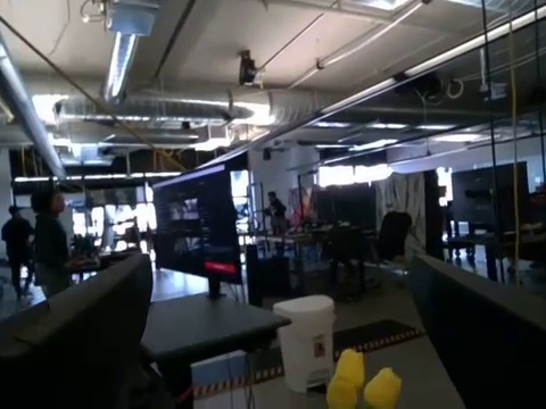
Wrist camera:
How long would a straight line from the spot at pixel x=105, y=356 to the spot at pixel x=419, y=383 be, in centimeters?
301 centimeters
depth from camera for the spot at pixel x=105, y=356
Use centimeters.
8 centimeters
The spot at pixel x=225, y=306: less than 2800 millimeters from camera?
yes
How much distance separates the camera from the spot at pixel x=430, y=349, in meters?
3.12 meters
